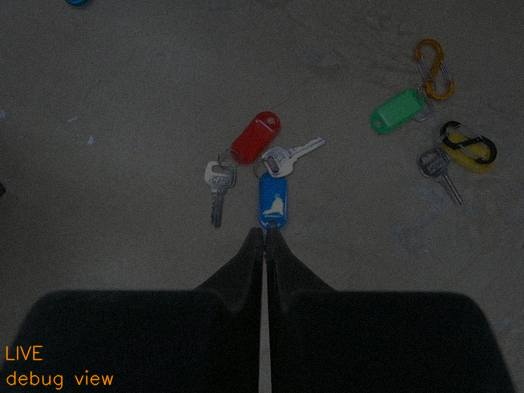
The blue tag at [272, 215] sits 252 millimetres from the camera.
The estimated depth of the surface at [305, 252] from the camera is 263 millimetres.
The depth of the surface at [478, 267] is 270 millimetres.
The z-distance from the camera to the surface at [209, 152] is 258 millimetres.
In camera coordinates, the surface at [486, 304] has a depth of 271 millimetres.
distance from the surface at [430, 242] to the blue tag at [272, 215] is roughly 135 millimetres
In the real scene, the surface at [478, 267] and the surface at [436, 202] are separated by 68 millimetres, point to point.
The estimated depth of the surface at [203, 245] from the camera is 259 millimetres.
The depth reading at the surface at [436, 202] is 267 millimetres.
